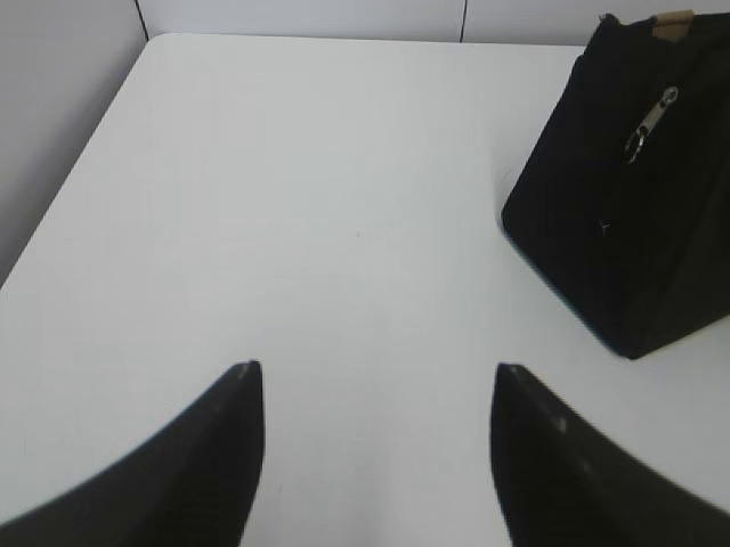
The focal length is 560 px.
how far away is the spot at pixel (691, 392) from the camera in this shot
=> around 36.7 cm
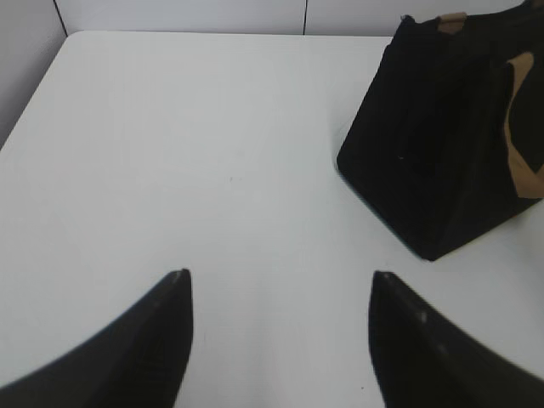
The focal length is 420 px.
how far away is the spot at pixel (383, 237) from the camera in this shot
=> around 41.4 cm
